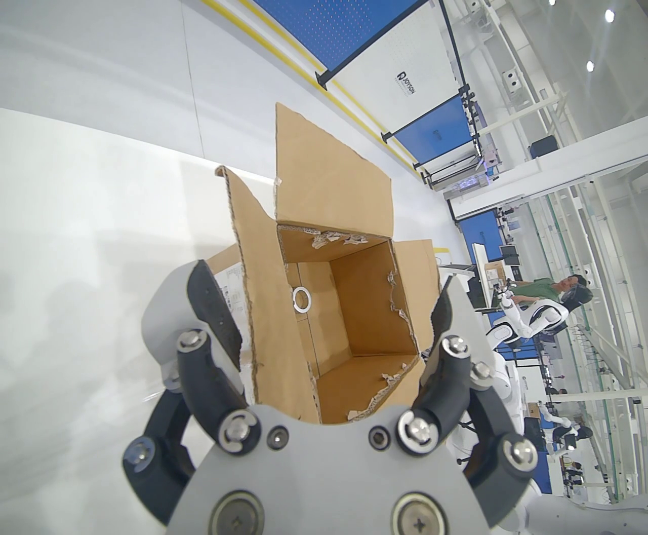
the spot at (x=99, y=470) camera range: 20.9 centimetres.
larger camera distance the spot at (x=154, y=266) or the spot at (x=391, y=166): The spot at (x=391, y=166).
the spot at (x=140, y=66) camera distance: 92.2 centimetres.
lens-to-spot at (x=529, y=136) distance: 464.8 centimetres.
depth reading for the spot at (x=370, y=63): 208.1 centimetres.
